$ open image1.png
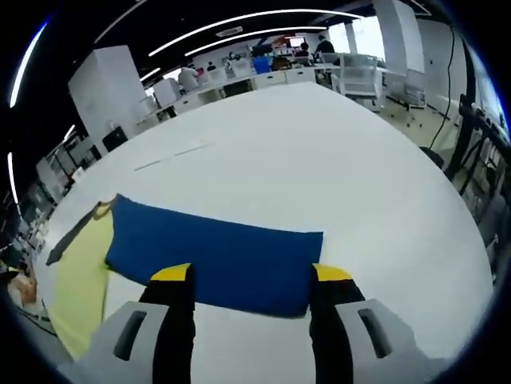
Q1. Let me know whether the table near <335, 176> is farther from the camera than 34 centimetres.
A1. no

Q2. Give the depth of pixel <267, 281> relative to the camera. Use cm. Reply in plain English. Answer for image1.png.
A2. The photo places pixel <267, 281> at a depth of 13.7 centimetres.

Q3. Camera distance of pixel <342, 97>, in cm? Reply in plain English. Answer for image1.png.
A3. Judging by eye, pixel <342, 97> is 45.5 centimetres from the camera.

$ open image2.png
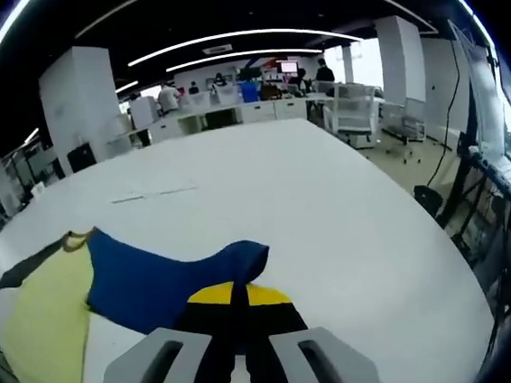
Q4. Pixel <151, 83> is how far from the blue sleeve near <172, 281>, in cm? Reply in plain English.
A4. The actual distance between the blue sleeve near <172, 281> and pixel <151, 83> is close to 705.0 centimetres.

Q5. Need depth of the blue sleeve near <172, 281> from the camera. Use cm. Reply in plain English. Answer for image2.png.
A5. From where the picture was taken, the blue sleeve near <172, 281> is about 21.5 centimetres away.

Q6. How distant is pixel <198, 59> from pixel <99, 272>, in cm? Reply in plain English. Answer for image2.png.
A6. Straight-line distance, pixel <99, 272> to pixel <198, 59>: 693.0 centimetres.

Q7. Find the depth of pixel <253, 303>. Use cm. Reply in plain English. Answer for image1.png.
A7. The scene depth at pixel <253, 303> is 12.5 centimetres.

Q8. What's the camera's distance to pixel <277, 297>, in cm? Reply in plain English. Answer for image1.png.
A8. Measured from the camera, pixel <277, 297> is 12.4 centimetres away.

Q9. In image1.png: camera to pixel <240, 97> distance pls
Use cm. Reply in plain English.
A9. The z-distance from the camera to pixel <240, 97> is 73.2 centimetres.

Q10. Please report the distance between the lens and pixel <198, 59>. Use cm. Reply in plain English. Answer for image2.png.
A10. The camera sees pixel <198, 59> at a depth of 514.6 centimetres.

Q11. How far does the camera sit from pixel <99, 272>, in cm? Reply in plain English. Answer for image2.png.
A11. From where the picture was taken, pixel <99, 272> is about 22.2 centimetres away.

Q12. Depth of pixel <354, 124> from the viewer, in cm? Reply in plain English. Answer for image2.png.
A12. The distance between the lens and pixel <354, 124> is 173.1 centimetres.

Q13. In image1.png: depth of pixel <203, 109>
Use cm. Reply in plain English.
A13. Seen from the camera, pixel <203, 109> lies at a depth of 76.4 centimetres.

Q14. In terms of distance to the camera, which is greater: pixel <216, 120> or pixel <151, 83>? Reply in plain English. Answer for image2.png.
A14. Of pixel <216, 120> and pixel <151, 83>, the one with the larger depth is pixel <151, 83>.

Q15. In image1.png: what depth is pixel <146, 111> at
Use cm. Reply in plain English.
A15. Pixel <146, 111> is at a depth of 204.3 centimetres.

